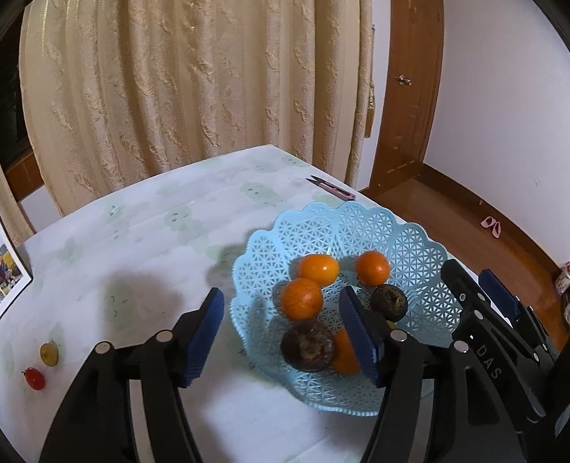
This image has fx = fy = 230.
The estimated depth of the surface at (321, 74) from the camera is 27 in.
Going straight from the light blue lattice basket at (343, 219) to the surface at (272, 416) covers 8 in.
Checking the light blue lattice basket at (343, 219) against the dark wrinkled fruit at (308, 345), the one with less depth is the dark wrinkled fruit.
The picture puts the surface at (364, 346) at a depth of 3 in.
